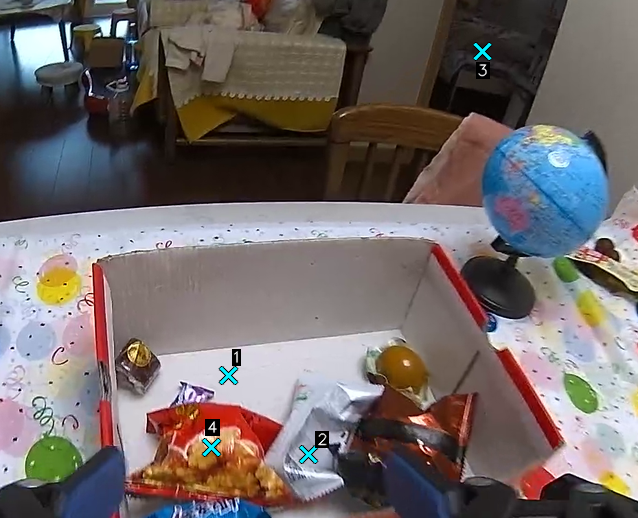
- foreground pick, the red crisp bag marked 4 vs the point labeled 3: red crisp bag marked 4
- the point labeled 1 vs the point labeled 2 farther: point labeled 1
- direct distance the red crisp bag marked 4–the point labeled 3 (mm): 3622
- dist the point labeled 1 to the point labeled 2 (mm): 114
